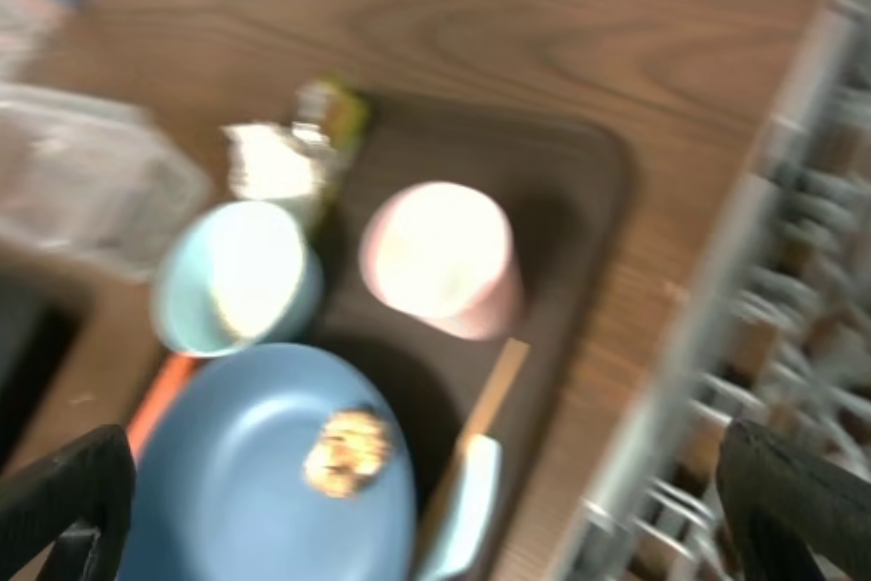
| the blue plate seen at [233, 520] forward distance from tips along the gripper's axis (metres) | 0.20 |
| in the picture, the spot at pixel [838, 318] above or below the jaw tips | above |
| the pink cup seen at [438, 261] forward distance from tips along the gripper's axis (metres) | 0.24 |
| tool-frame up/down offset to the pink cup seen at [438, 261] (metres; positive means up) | -0.07 |
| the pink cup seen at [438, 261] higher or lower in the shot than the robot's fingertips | higher |
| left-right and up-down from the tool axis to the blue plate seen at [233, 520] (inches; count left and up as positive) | (5, -9) |
